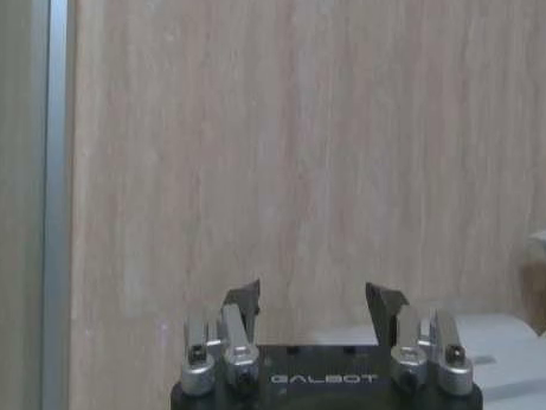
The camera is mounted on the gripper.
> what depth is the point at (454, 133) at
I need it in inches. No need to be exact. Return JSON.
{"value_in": 30}
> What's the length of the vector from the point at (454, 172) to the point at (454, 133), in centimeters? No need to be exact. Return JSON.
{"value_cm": 6}
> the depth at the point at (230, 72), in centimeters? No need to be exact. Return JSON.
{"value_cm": 63}
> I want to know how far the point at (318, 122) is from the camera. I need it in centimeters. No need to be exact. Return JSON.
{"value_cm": 68}
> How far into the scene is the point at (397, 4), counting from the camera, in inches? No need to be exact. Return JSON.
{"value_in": 28}
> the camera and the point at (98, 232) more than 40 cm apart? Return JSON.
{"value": true}
